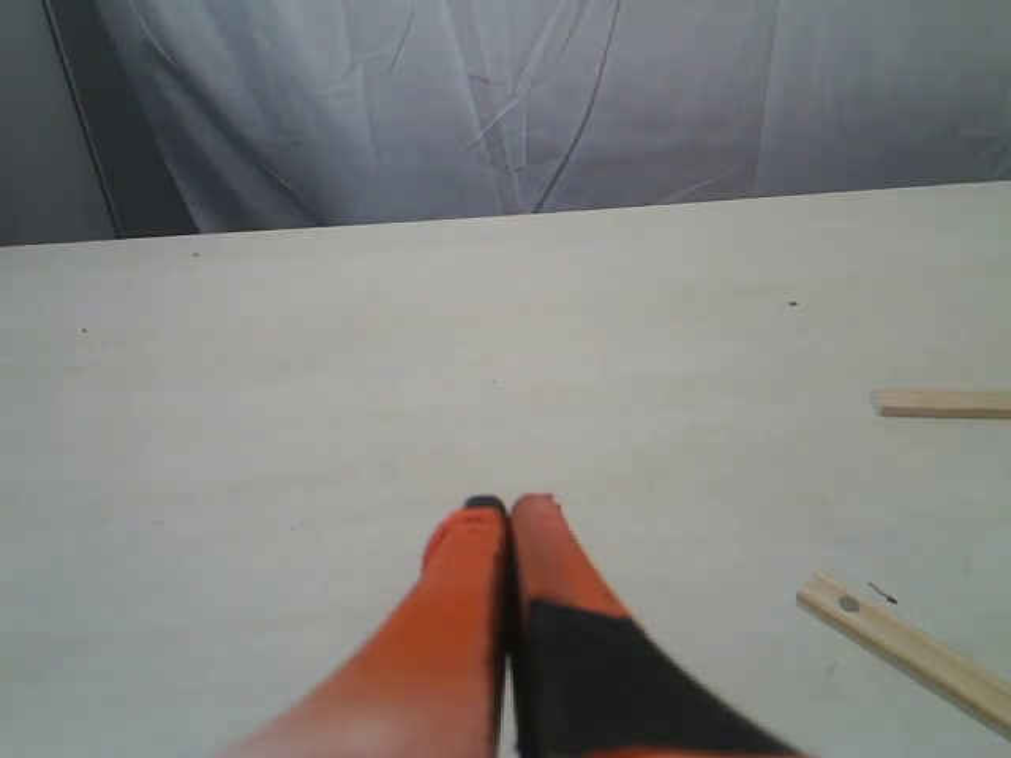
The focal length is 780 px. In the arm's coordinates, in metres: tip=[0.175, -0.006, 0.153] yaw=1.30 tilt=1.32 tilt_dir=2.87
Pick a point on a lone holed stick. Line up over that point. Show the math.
Lone holed stick: pixel (907, 648)
Spot straight below the gripper: below the image
Gap right in the image ≈ 0.156 m
Gap up in the image ≈ 0.104 m
Image right, in the arm's axes = (cos(yaw), sin(yaw)) = (cos(1.30), sin(1.30)) = (0.267, 0.964)
Image up, in the arm's axes = (-sin(yaw), cos(yaw)) = (-0.964, 0.267)
Move = gap right × image right + gap up × image up = 0.156 × (0.267, 0.964) + 0.104 × (-0.964, 0.267) = (-0.059, 0.178) m
Target = tip + move = (0.175, -0.006) + (-0.059, 0.178) = (0.116, 0.172) m
Distance to move = √((-0.059)² + 0.178²) = 0.188 m
Already lined up (within 0.02 m)? 0.188 ≥ 0.02, so no
